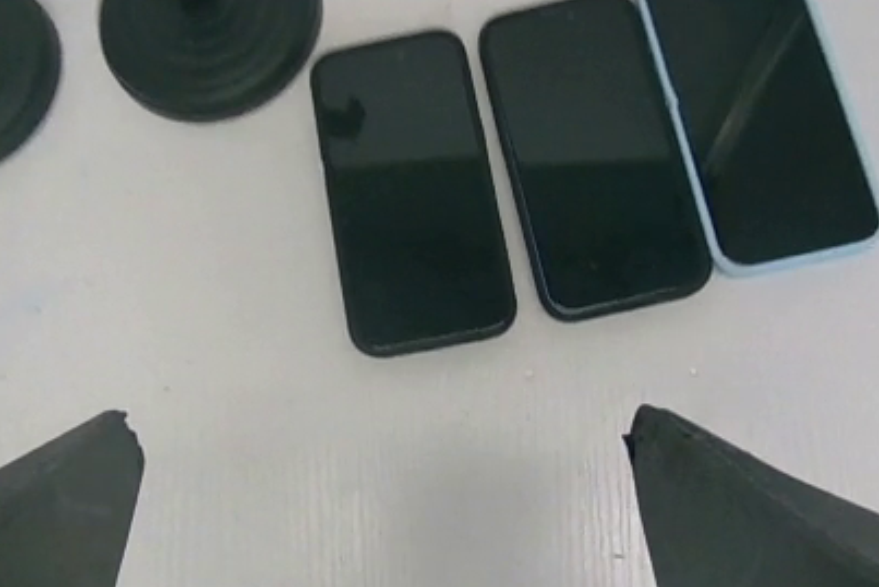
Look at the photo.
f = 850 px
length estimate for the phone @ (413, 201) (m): 0.148
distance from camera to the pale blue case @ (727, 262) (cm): 36.5
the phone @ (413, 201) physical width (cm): 7.4
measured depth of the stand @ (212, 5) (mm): 409
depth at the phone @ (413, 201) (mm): 386
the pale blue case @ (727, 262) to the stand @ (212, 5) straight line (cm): 26.7
